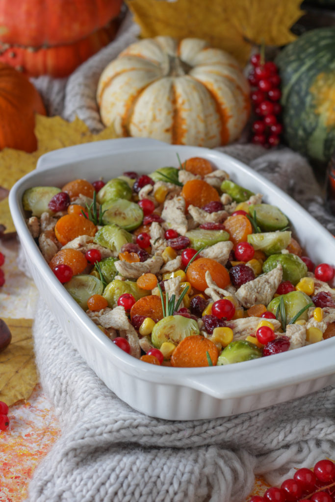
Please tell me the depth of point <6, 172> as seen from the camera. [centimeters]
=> 71.5 cm
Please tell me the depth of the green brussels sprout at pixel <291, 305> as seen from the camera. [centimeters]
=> 52.0 cm
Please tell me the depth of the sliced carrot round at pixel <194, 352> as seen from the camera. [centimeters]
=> 47.9 cm
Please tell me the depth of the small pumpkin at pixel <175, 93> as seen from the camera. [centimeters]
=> 73.3 cm
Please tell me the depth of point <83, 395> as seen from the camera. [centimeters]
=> 51.5 cm
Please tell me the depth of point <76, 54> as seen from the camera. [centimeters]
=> 85.5 cm
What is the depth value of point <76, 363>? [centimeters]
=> 53.7 cm
